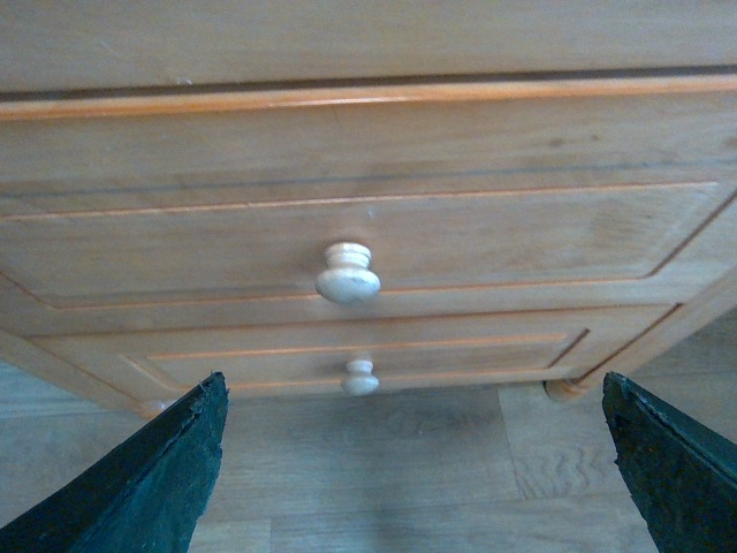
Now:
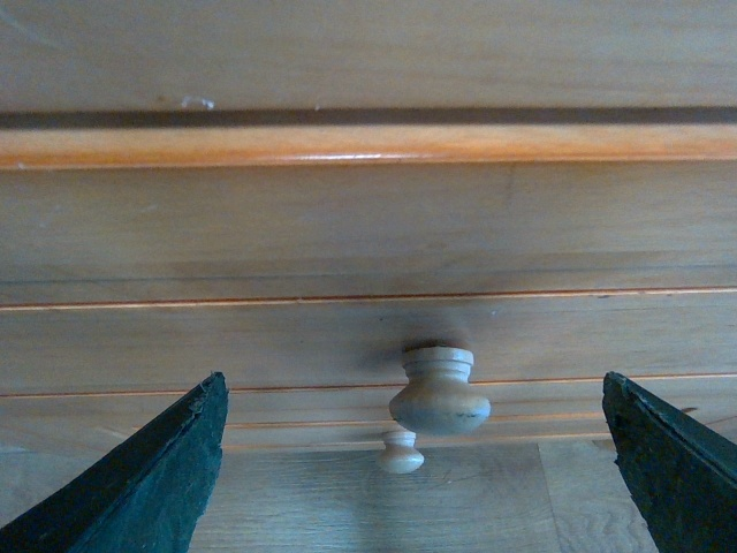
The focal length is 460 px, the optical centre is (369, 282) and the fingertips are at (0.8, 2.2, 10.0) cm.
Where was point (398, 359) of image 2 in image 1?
[322, 255]
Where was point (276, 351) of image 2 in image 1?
[243, 250]
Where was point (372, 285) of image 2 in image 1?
[290, 190]
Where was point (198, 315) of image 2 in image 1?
[191, 216]
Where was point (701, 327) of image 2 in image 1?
[517, 227]
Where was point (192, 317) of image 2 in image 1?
[188, 218]
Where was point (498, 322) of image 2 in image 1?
[377, 221]
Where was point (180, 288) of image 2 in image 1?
[179, 195]
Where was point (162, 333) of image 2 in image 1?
[168, 235]
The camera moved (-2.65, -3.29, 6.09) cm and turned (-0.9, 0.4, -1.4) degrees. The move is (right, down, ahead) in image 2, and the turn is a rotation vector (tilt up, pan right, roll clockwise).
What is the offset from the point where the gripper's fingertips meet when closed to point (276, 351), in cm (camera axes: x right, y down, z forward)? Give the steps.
Match in image 1: (243, 250)
Lens distortion: small
With the camera's turn undone = (243, 250) rotated by (0.9, -0.4, 1.4) degrees = (240, 240)
Disparity in y = 240 − 351 = -111 px
Pixels from centre = 240 − 282 = -42 px
Depth = (focal length × move down − pixels from centre × move ahead) / disparity = (460 × (-3.29) − (-42) × 6.09) / (-111) = (-1513.4 − (-255.78)) / (-111) = -1257.62 / (-111) = 11.3 cm
Right of the camera = (x − centre x) × depth / focal length = (276 − 369) × 11.3 / 460 = -2.3 cm
Down from the camera = (y − centre y) × depth / focal length = (351 − 282) × 11.3 / 460 = 1.7 cm
Offset = (right, down, depth) − fingertips = (-2.3, 1.7, 11.3) − (0.8, 2.2, 10.0) = (-3.1, -0.5, 1.3) cm
Is that point where the fingertips would close? maybe
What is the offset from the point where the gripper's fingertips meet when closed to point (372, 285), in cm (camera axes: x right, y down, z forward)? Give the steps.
Match in image 1: (290, 190)
Lens distortion: small
With the camera's turn undone = (290, 190) rotated by (0.9, -0.4, 1.4) degrees = (289, 180)
Disparity in y = 180 − 285 = -105 px
Pixels from centre = 180 − 282 = -102 px
Depth = (focal length × move down − pixels from centre × move ahead) / disparity = (460 × (-3.29) − (-102) × 6.09) / (-105) = (-1513.4 − (-621.18)) / (-105) = -892.22 / (-105) = 8.5 cm
Right of the camera = (x − centre x) × depth / focal length = (372 − 369) × 8.5 / 460 = 0.1 cm
Down from the camera = (y − centre y) × depth / focal length = (285 − 282) × 8.5 / 460 = 0.1 cm
Offset = (right, down, depth) − fingertips = (0.1, 0.1, 8.5) − (0.8, 2.2, 10.0) = (-0.7, -2.1, -1.5) cm
Is that point where the fingertips would close? no
